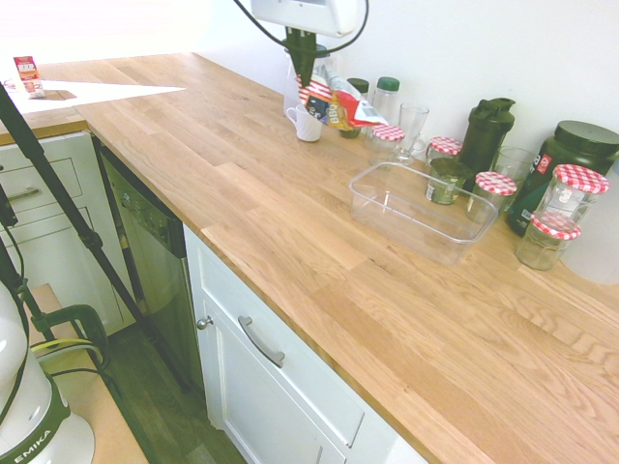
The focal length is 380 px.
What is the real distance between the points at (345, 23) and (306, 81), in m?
0.14
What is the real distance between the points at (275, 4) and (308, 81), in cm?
12.5
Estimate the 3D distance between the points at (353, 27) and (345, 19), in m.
0.02
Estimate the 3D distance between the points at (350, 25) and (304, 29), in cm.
7.7
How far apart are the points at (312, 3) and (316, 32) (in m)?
0.04
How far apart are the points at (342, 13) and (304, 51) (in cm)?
10.7
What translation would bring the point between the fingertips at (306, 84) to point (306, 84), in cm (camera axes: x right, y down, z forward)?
0.0, 0.4, -1.1
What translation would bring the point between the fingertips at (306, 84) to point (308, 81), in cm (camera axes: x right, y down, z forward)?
0.3, 0.0, -1.2
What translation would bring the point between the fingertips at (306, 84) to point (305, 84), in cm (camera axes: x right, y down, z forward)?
-0.2, 0.5, -1.3
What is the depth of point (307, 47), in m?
0.60
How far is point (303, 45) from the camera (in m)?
0.60
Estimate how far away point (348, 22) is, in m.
0.53
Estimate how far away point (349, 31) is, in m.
0.54
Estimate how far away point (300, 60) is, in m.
0.62
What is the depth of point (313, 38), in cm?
59.6
